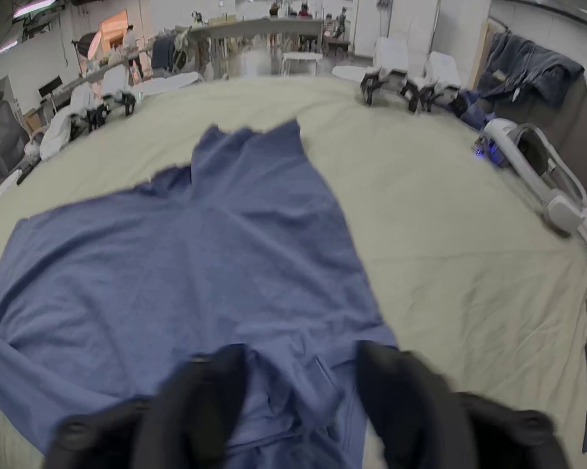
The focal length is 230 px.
In camera coordinates, point (x=168, y=272) has a depth of 19.5cm.
Depth-wise, of point (x=314, y=175) and point (x=200, y=284), the nearer is point (x=200, y=284).
As the crow flies, point (x=375, y=174) to point (x=285, y=132) is 14.3cm.
The real-world distance between point (x=168, y=272) and point (x=240, y=173) is approximately 15.3cm.
